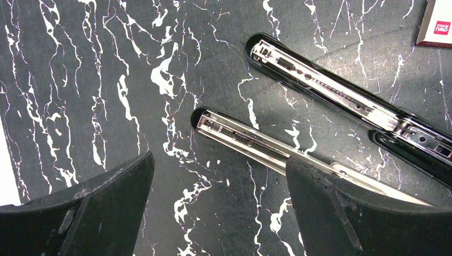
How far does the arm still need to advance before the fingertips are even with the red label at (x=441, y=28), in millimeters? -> approx. 93 millimeters
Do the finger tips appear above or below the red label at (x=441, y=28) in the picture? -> below
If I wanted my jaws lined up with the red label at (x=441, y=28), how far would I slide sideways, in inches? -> right: 6.8 inches
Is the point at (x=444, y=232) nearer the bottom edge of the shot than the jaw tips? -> yes
